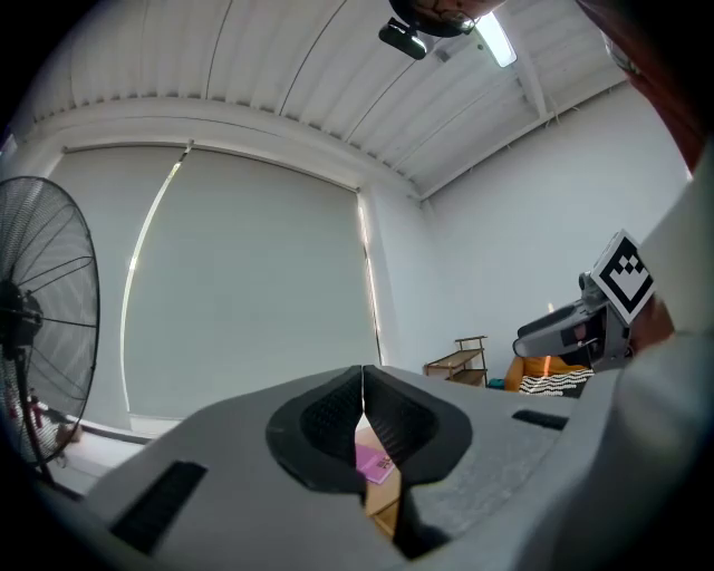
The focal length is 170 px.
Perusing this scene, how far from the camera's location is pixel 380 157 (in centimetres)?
173.9

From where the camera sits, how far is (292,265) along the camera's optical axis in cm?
116.7

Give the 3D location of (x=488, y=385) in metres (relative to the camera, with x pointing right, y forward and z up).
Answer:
(1.362, 1.330, -1.030)

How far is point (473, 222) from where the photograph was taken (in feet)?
5.632

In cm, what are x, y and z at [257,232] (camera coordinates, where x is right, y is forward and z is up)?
(-72.4, 107.3, 39.3)

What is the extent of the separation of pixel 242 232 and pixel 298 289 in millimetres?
573

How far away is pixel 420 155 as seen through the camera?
170.7cm

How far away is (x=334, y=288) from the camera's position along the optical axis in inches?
51.75

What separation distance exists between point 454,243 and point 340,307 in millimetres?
1649

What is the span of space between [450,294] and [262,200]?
220.9cm

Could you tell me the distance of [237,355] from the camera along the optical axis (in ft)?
2.646

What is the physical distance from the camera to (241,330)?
2.825ft

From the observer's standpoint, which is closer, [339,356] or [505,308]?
[339,356]

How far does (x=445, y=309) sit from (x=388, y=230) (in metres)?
1.122

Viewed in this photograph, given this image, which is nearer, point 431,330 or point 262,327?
point 262,327

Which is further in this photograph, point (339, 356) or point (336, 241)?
point (336, 241)

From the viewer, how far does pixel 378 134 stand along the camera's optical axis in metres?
1.434
